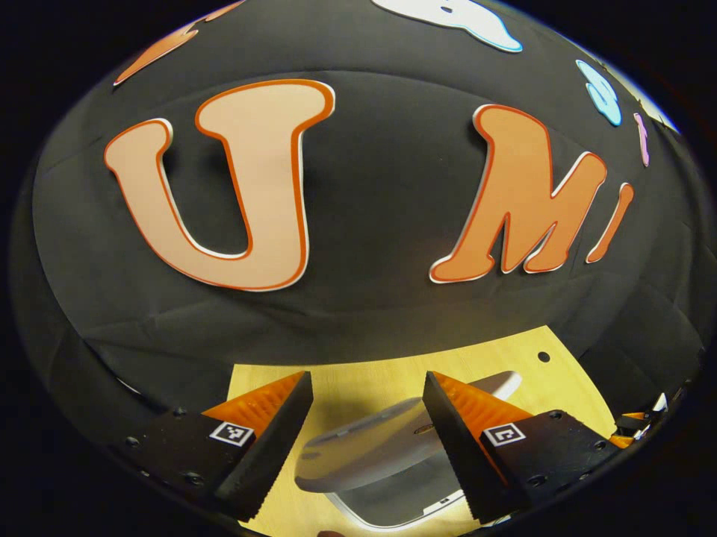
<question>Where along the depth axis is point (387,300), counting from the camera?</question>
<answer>The camera is 39.6 cm from point (387,300).</answer>
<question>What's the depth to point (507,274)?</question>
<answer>I'd say 39.9 cm.</answer>
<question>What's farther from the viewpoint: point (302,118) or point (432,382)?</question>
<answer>The farther one is point (302,118).</answer>
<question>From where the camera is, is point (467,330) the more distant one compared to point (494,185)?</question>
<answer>yes</answer>
